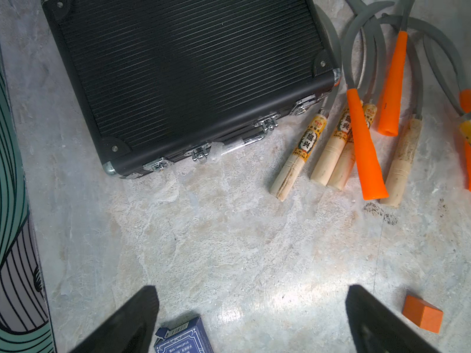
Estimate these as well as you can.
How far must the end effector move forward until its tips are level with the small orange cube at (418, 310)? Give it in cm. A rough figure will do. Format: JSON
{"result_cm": 11}
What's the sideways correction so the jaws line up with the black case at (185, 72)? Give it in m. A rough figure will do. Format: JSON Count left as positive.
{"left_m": 0.08}
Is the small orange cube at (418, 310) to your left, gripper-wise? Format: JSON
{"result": false}
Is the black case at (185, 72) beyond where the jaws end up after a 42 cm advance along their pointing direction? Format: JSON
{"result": false}
